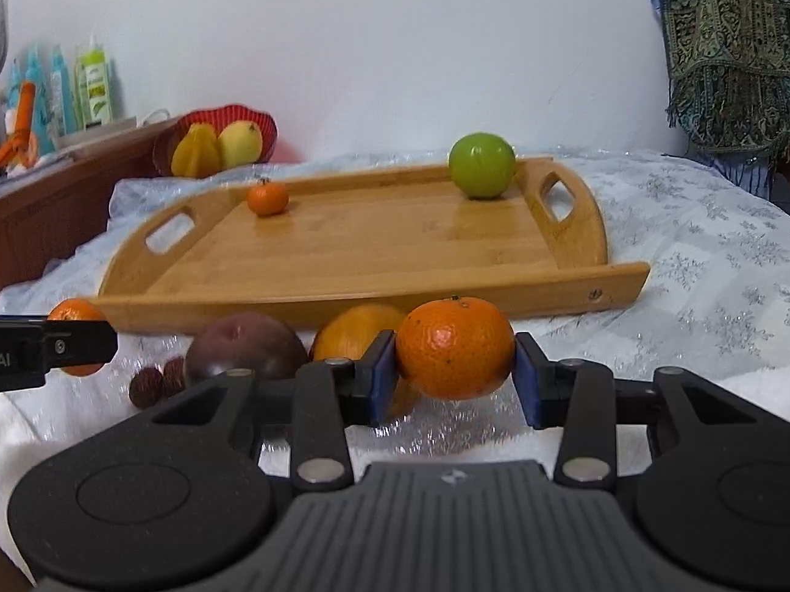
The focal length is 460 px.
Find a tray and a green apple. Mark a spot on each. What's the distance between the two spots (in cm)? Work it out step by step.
Tray: pixel (394, 236), depth ≈ 34.6 cm
Green apple: pixel (483, 159), depth ≈ 38.5 cm
Offset across the image ≈ 9.5 cm
Depth offset = 38.5 - 34.6 = 3.9 cm
Total distance = √(offset across the image² + depth offset²) = √(9.5² + 3.9²) = 10.3 cm
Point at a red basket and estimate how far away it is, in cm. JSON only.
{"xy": [164, 148], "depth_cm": 63.9}
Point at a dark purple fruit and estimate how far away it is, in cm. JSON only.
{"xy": [252, 341], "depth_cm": 18.8}
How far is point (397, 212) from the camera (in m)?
0.40
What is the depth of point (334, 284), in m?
0.28
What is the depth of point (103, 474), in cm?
4.4
